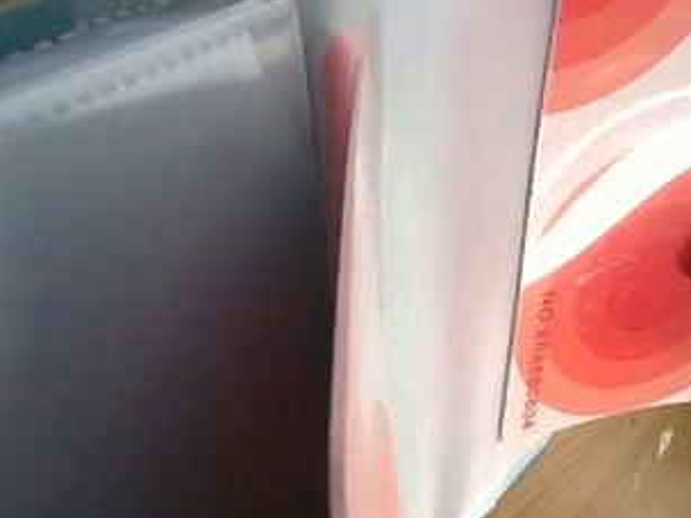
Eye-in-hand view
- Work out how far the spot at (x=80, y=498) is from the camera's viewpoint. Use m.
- 0.071m
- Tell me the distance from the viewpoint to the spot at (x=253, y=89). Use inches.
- 3.2in
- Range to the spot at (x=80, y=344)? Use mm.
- 69mm
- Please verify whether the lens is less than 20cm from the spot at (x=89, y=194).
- yes
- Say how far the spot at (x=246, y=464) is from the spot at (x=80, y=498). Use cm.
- 2.2cm
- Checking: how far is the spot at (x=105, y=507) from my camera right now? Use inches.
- 2.9in
